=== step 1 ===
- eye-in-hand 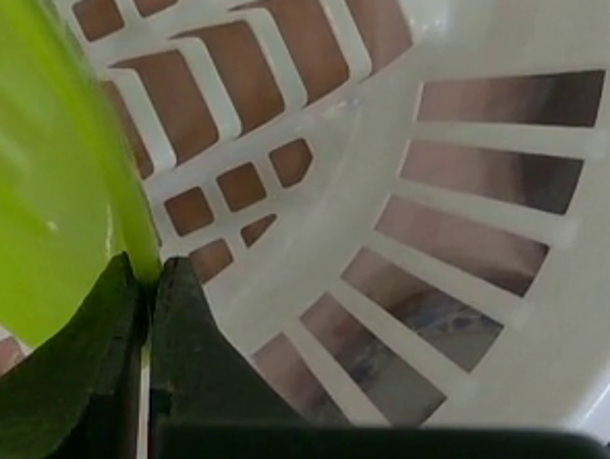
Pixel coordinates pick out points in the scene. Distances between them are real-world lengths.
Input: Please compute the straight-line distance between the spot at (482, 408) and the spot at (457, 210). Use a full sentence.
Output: A straight line from the spot at (482, 408) to the spot at (457, 210) would be 2.9 inches long.
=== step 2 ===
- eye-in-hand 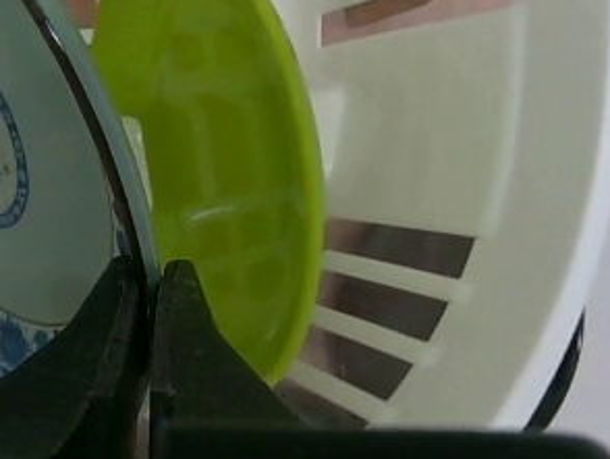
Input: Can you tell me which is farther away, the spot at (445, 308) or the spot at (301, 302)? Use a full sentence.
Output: Of the two, the spot at (445, 308) and the spot at (301, 302), the farther is the spot at (445, 308).
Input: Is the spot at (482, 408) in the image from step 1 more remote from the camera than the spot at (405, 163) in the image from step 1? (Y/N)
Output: N
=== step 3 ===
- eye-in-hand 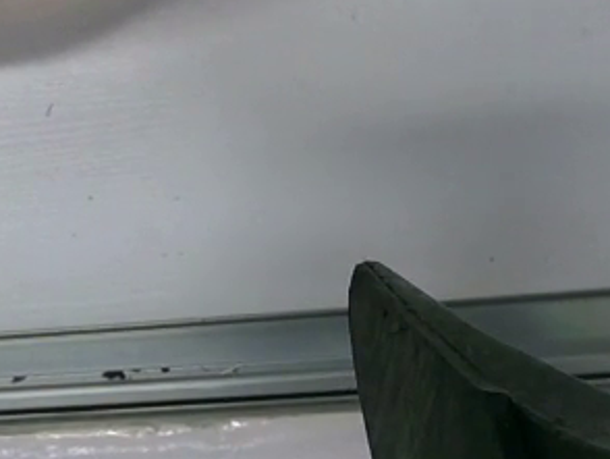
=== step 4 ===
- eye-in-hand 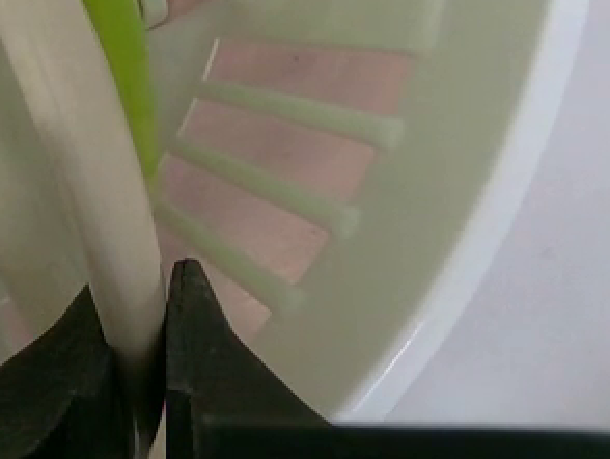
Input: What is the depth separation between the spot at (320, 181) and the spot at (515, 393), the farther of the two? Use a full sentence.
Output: The depth offset of the spot at (515, 393) relative to the spot at (320, 181) is 8.2 inches.
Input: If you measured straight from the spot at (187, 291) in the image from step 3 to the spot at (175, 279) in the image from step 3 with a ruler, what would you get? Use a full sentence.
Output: The distance separating the spot at (187, 291) in the image from step 3 and the spot at (175, 279) in the image from step 3 is roughly 0.3 inches.
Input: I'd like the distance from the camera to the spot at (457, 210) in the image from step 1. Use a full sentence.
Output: The estimated depth of the spot at (457, 210) in the image from step 1 from the camera is 9.8 inches.
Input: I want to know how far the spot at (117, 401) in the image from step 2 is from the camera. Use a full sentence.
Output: The spot at (117, 401) in the image from step 2 appears at a camera distance of 3.4 inches.
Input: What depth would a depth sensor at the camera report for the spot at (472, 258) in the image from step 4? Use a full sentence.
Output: The spot at (472, 258) in the image from step 4 has a depth from the camera of 6.4 inches.
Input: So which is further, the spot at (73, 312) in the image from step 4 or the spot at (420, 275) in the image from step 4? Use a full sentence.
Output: Checking the spot at (73, 312) in the image from step 4 against the spot at (420, 275) in the image from step 4, the farther from the camera turns out to be the spot at (420, 275) in the image from step 4.
